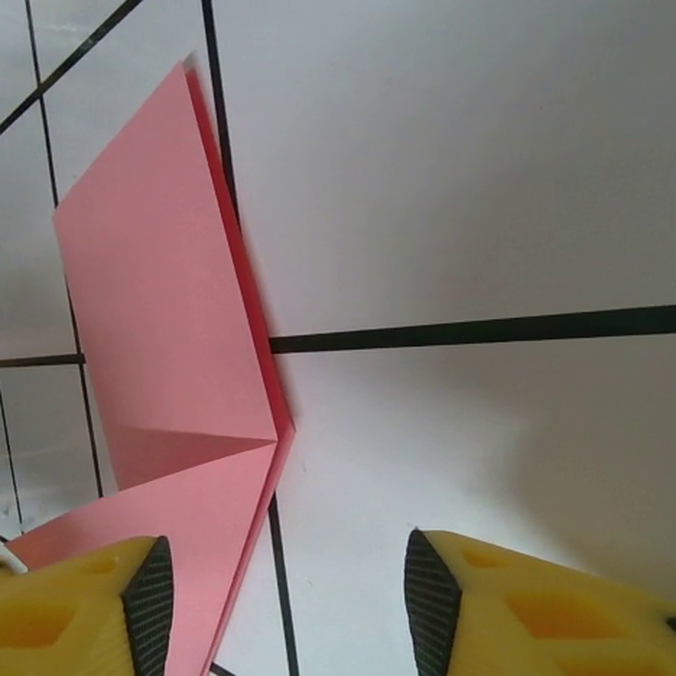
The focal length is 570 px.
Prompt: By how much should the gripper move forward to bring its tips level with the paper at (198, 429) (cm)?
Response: about 6.9 centimeters

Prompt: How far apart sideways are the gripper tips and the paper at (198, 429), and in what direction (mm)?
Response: left by 25 millimeters

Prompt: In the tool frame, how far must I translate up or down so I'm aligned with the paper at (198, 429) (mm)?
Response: down by 21 millimeters

